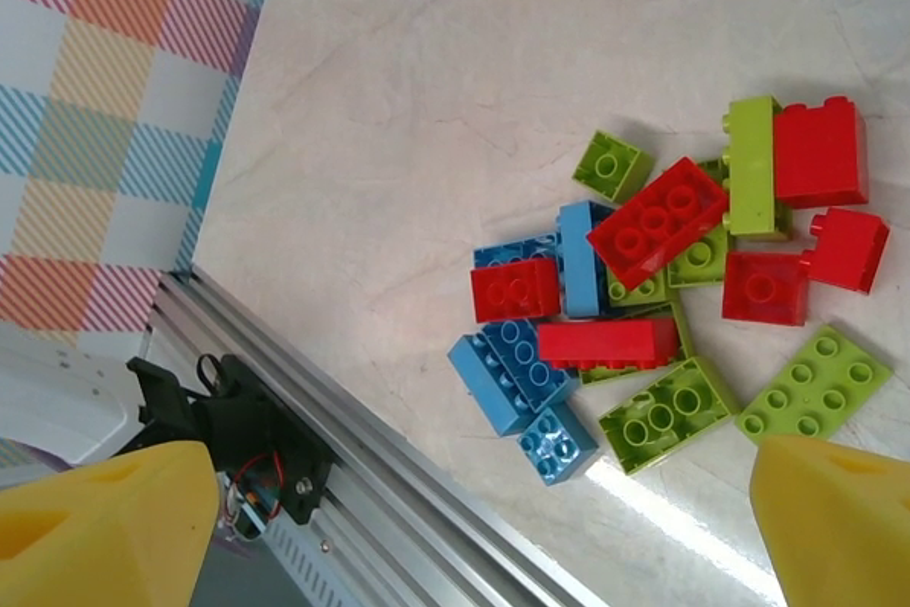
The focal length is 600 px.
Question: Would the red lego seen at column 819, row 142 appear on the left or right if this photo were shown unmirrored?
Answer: Right.

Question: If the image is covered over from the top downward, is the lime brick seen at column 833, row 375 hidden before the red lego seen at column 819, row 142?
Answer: No.

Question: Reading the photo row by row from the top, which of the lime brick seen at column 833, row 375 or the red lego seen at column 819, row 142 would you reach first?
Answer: The red lego.

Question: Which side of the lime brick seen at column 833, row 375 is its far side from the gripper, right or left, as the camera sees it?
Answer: Right.

